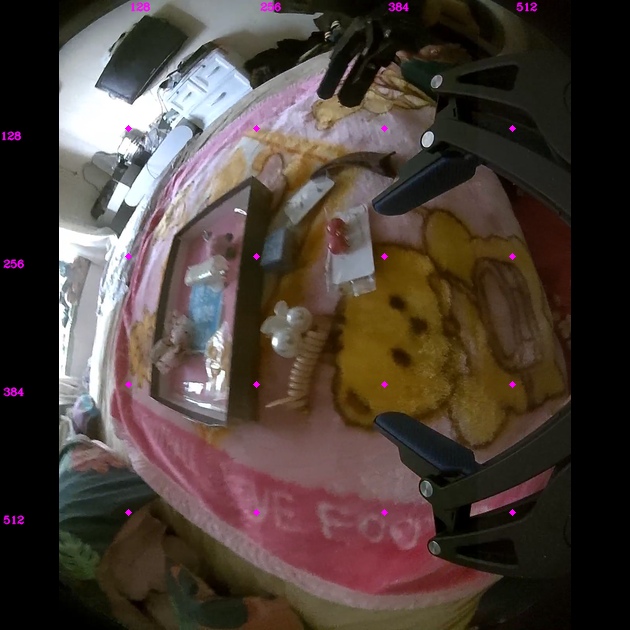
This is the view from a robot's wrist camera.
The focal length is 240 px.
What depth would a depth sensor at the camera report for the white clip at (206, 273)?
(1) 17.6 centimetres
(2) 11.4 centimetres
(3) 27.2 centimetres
3
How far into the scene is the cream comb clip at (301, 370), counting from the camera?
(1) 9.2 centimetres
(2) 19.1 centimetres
2
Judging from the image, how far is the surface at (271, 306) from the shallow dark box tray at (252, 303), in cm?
2.0 centimetres.
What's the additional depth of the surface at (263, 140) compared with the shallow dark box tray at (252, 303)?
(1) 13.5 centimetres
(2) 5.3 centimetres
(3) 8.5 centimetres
1
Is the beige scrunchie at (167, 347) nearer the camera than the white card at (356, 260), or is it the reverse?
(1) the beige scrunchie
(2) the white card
2
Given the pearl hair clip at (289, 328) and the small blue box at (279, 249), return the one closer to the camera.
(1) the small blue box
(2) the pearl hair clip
2
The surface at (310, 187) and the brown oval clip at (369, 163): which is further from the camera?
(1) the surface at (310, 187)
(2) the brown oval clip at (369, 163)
1
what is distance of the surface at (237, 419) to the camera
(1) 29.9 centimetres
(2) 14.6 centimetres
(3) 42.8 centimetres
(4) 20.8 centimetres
4
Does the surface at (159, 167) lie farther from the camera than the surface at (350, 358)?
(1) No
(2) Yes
2
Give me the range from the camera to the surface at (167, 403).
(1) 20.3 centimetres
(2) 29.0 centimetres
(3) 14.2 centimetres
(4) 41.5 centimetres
2
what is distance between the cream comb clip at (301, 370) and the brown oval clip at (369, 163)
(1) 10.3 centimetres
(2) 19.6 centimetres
2
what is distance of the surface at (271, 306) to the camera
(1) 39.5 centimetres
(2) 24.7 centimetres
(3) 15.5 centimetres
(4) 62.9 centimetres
2
